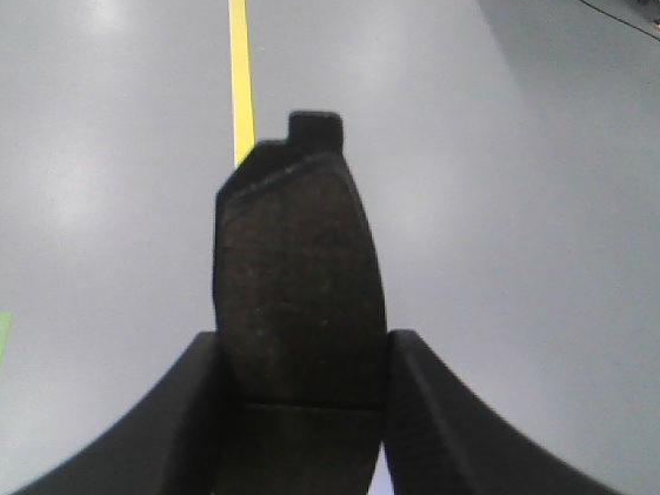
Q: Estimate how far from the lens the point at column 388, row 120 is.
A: 179 cm.
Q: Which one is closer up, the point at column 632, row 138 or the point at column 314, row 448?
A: The point at column 314, row 448.
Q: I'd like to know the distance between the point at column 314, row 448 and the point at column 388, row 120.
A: 173 cm.
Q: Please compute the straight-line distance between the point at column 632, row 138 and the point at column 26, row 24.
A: 199 cm.
